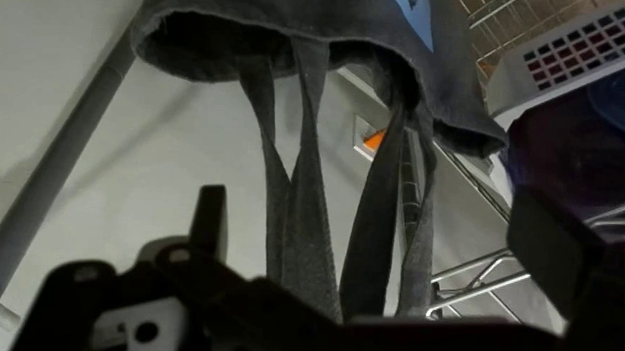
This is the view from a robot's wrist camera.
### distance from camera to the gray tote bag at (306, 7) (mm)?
Around 335 millimetres.

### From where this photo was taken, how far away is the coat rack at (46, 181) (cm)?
Around 42.0 centimetres.

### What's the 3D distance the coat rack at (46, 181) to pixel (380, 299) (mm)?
Around 307 millimetres.

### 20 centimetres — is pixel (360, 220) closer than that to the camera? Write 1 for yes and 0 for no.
0

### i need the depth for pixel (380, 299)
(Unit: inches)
Around 10.0 inches.

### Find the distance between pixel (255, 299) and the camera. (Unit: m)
Around 0.094 metres.

